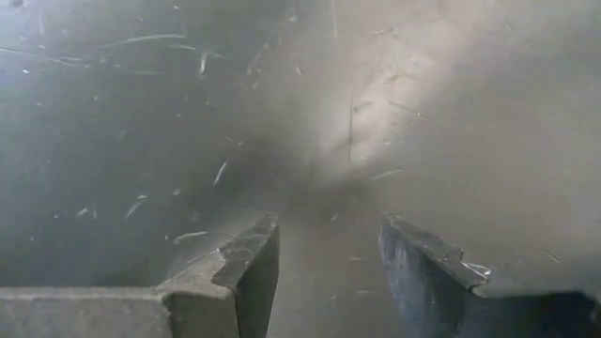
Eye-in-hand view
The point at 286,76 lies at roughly 170 mm from the camera.
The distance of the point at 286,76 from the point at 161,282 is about 138 mm.
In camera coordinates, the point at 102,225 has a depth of 168 mm.
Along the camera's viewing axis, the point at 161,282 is 174 mm out.
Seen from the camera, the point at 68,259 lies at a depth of 167 mm.
